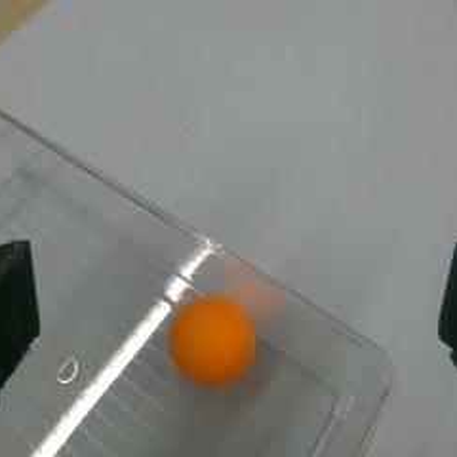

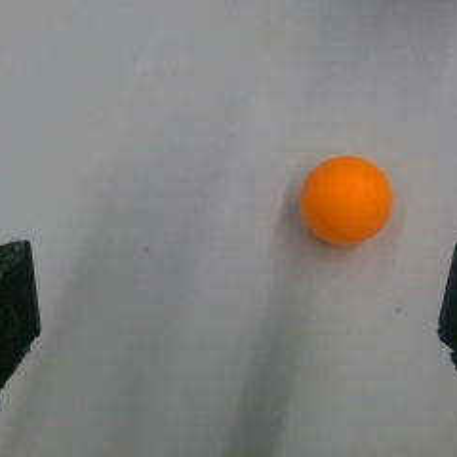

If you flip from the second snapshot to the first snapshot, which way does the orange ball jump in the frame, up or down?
down
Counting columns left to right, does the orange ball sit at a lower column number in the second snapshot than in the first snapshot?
no
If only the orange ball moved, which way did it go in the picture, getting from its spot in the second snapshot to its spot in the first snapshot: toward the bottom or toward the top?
toward the bottom
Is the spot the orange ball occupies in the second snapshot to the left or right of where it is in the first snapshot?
right
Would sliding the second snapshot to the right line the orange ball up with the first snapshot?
no
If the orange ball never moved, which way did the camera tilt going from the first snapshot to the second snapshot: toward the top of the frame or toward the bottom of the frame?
toward the bottom of the frame
